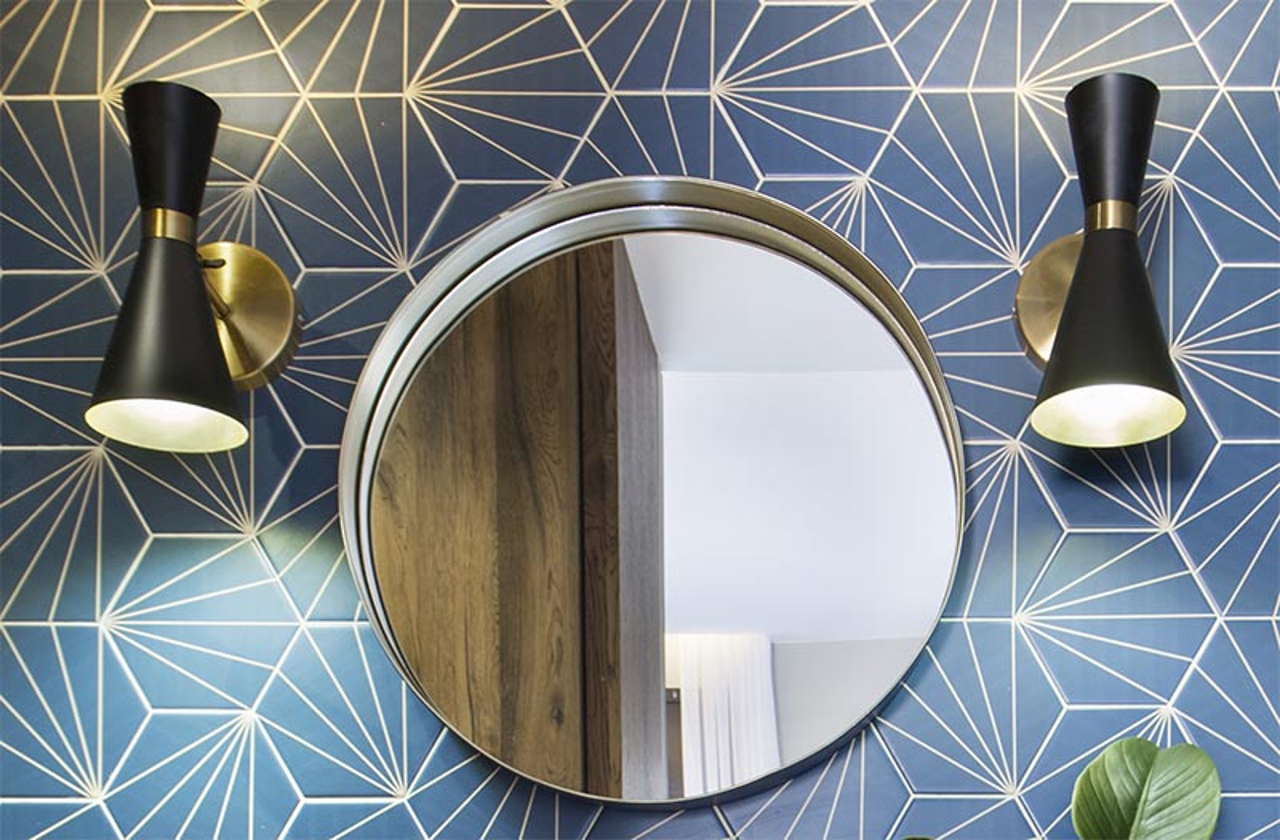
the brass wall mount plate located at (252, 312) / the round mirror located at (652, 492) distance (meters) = 0.41
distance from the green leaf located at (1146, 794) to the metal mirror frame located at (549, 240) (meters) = 0.72
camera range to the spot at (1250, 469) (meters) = 1.67
